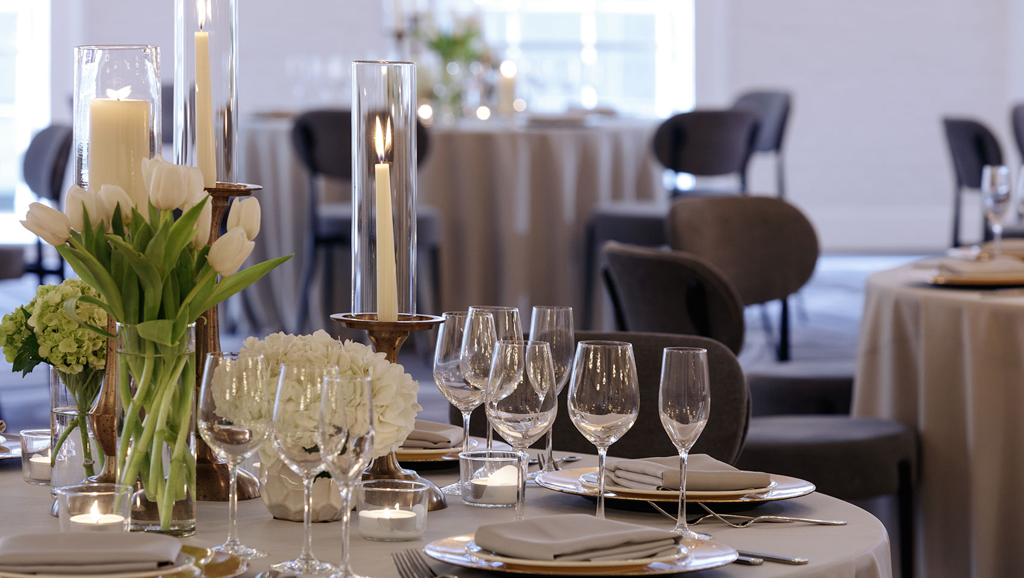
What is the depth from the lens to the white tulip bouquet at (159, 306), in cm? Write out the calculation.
Edge pixels: (49, 207), (167, 531)
Real span parallel to the image plane: about 36.0 cm
Span in pixels = sqrt((167 - 49)^2 + (531 - 207)^2) = 345 px
Focal length: about 2490 px
Distance from the camera = focal length * real span / span in pixels = 2490 * 36.0 / 345 = 259.8 cm
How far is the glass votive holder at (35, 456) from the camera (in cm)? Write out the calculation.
Edge pixels: (35, 429), (36, 484)
Real span parallel to the image plane: about 6.5 cm
Span in pixels = sqrt((36 - 35)^2 + (484 - 429)^2) = 55 px
Distance from the camera = focal length * real span / span in pixels = 2490 * 6.5 / 55 = 294.3 cm
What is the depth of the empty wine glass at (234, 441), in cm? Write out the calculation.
Edge pixels: (235, 352), (227, 553)
Real span parallel to the image plane: about 20.5 cm
Span in pixels = sqrt((235 - 227)^2 + (553 - 352)^2) = 201 px
Distance from the camera = focal length * real span / span in pixels = 2490 * 20.5 / 201 = 254.0 cm
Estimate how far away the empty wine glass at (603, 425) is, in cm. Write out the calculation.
Edge pixels: (603, 340), (603, 518)
Real span parallel to the image plane: about 19.3 cm
Span in pixels = 518 - 340 = 178 px
Distance from the camera = focal length * real span / span in pixels = 2490 * 19.3 / 178 = 270.0 cm
